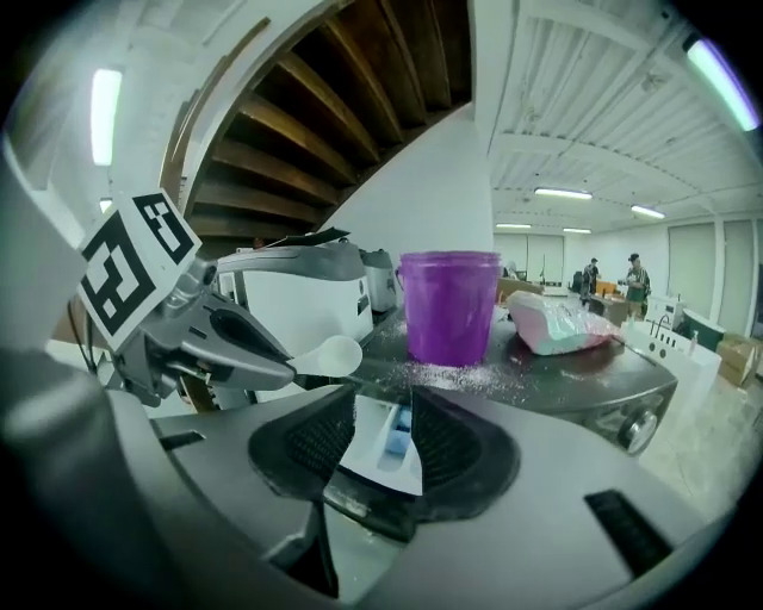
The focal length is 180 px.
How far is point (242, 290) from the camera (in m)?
0.438
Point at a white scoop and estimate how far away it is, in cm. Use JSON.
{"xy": [326, 354], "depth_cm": 17.5}
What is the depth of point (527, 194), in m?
2.852
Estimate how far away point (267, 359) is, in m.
0.140
